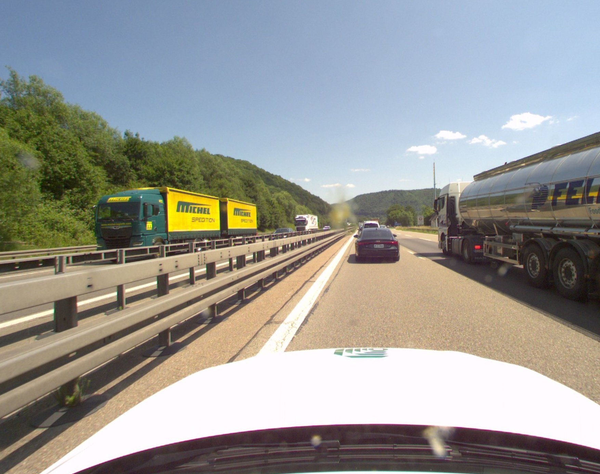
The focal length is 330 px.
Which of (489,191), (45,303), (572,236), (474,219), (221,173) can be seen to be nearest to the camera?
(45,303)

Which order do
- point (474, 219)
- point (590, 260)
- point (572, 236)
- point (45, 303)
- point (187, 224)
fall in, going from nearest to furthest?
point (45, 303) < point (590, 260) < point (572, 236) < point (474, 219) < point (187, 224)

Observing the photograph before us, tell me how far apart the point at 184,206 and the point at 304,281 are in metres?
15.0

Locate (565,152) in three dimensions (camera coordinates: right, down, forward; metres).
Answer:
(6.23, -1.94, 6.78)

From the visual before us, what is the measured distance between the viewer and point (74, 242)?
3086 cm

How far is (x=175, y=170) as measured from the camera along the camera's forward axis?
4920cm

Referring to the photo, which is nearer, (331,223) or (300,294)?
(300,294)

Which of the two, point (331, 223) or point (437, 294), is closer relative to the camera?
point (437, 294)

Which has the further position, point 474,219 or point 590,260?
point 474,219

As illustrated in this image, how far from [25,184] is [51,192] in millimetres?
10464

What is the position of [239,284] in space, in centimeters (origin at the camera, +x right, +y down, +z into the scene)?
(-96, 79, 590)

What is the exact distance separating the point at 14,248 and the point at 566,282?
3154cm

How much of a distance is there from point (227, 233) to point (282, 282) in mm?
21435

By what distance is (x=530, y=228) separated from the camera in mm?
7519

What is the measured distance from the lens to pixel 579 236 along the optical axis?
6.38 meters

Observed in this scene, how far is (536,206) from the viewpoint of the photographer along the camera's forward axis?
722 centimetres

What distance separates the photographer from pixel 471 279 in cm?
850

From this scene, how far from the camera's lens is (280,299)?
7.15 metres

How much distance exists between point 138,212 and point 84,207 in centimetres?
1769

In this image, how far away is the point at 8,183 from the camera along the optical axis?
24.6m

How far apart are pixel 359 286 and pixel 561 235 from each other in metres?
4.99

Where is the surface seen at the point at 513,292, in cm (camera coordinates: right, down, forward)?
(466, 121, 661)

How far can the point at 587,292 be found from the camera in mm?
5277
